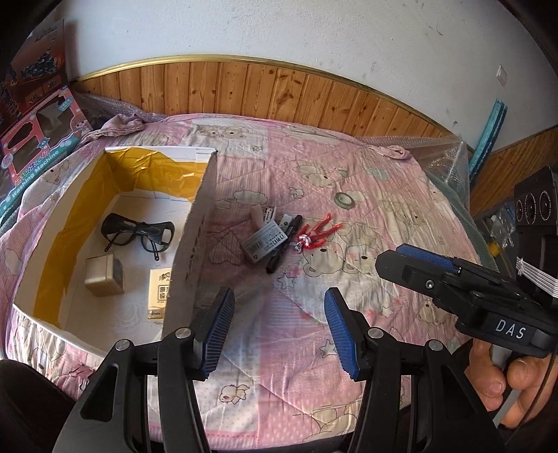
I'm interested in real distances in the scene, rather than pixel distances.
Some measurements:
As the crow flies, the spot at (364, 231) to the spot at (180, 196) is 381 mm.
The spot at (329, 59) has a depth from the camera of 493 mm.
The distance between the lens and the spot at (180, 196) is 371 mm.
Of the spot at (384, 281) and the spot at (364, 231), nearest the camera position is the spot at (384, 281).
From where the picture was taken, the spot at (309, 248) is about 372 mm away.
Seen from the camera, the spot at (132, 250) lies at a depth of 295 mm.
From the lens, the spot at (357, 391) is about 229 mm away.
